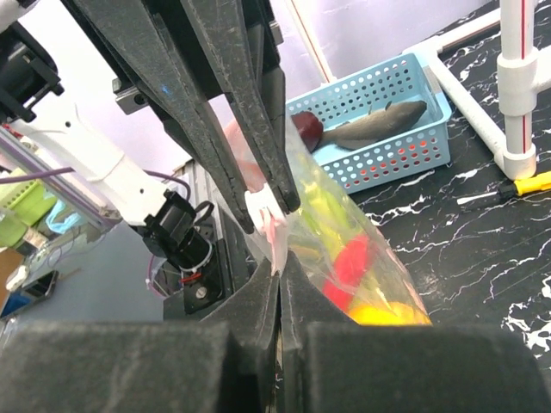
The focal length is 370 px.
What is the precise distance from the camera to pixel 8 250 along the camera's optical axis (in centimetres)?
105.2

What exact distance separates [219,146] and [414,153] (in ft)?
1.481

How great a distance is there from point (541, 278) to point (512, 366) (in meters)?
0.430

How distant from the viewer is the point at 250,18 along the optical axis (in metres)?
0.145

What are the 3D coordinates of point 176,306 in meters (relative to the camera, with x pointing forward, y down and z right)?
(0.598, 0.160, -0.157)

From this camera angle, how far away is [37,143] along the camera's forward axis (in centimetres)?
44.5

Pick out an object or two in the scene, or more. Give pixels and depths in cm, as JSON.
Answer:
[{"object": "grey fish", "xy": [375, 120], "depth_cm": 60.7}, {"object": "blue basket", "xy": [400, 154], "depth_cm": 51.4}]

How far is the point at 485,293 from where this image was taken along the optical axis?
39.0 centimetres

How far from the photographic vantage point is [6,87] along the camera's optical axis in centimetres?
39.2

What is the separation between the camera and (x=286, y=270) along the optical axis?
0.391 feet

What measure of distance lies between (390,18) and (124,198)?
2.100 feet

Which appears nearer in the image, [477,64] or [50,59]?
[50,59]

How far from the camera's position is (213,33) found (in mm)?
111

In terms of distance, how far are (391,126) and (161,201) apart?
371 millimetres

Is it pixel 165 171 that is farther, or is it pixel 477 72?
pixel 165 171

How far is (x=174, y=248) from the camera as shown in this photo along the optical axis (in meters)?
0.556

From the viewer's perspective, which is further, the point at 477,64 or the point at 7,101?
the point at 477,64

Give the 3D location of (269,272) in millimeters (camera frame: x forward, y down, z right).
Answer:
(118, 21, -2)
